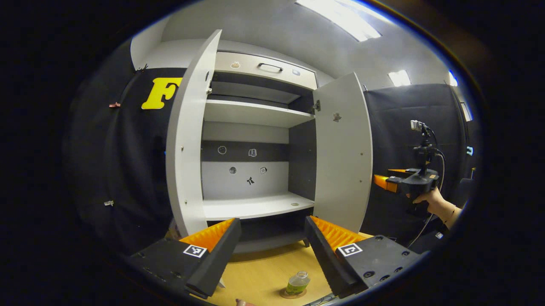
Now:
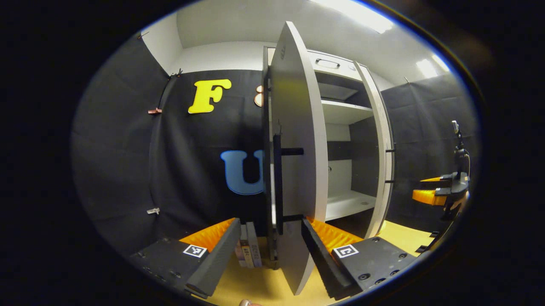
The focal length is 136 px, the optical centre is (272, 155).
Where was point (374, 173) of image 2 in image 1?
[310, 175]
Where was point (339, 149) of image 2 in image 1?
[276, 151]
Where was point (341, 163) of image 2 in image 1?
[277, 165]
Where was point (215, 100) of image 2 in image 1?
[167, 97]
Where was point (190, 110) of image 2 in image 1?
[143, 106]
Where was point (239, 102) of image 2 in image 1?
hidden
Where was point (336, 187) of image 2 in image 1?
[271, 187]
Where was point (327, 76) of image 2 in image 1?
[266, 80]
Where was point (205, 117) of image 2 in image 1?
[154, 113]
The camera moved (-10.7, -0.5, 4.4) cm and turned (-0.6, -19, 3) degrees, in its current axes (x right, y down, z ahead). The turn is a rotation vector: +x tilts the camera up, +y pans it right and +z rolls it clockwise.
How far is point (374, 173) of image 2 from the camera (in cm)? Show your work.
Match in image 1: (310, 175)
Lens distortion: too large to triangulate
Estimated depth ≈ 51.1 cm
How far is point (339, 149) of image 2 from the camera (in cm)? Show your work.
Match in image 1: (276, 151)
Lens distortion: too large to triangulate
Estimated depth ≈ 69.1 cm
